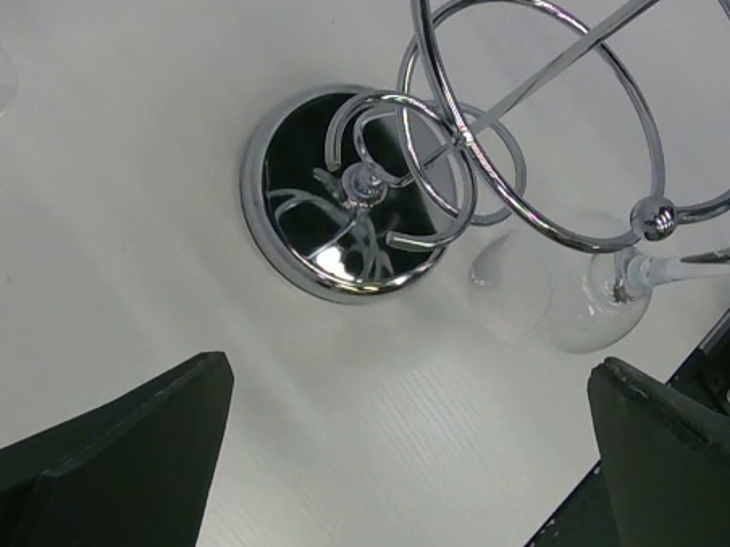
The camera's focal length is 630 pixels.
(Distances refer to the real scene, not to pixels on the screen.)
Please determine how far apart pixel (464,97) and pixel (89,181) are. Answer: about 268 millimetres
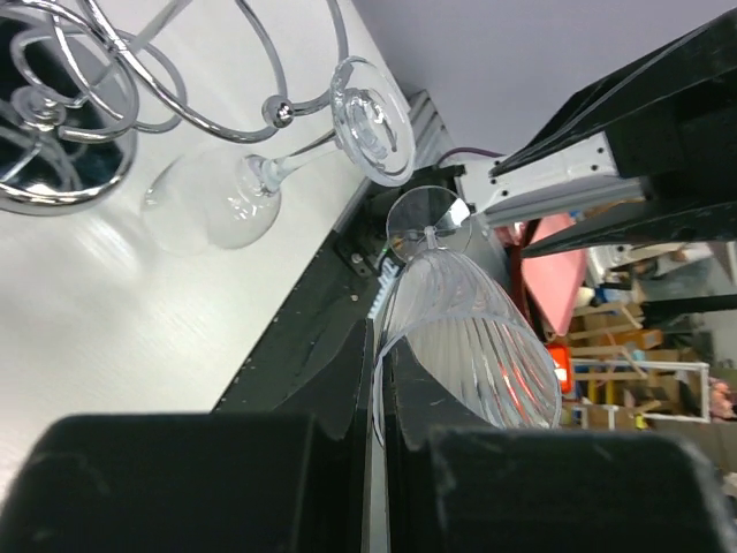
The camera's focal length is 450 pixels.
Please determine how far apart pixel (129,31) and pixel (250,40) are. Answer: about 144 millimetres
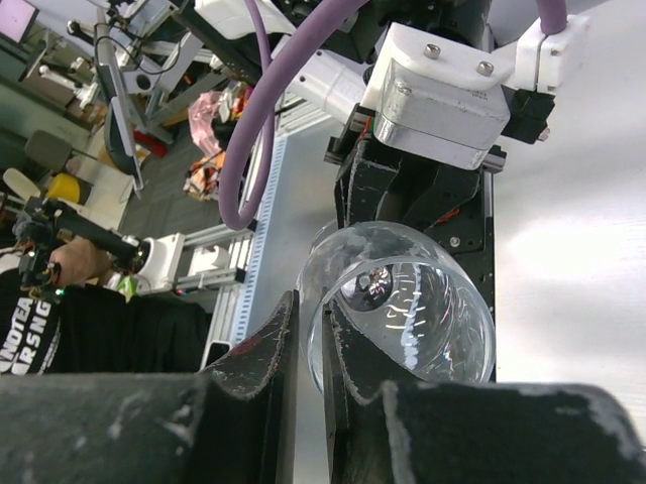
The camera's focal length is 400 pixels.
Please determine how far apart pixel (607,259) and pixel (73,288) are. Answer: about 1160 millimetres
